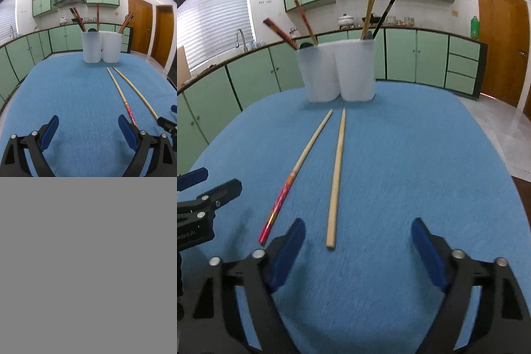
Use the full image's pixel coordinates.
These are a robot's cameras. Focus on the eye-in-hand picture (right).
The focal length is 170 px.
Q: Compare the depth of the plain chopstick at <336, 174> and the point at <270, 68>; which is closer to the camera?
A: plain chopstick at <336, 174>
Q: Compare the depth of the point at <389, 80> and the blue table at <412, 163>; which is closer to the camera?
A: blue table at <412, 163>
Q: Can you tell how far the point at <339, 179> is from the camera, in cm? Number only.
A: 17.3
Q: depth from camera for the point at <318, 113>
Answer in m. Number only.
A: 0.286
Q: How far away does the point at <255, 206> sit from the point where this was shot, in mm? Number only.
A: 161
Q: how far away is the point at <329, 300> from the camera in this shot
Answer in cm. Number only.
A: 9.6
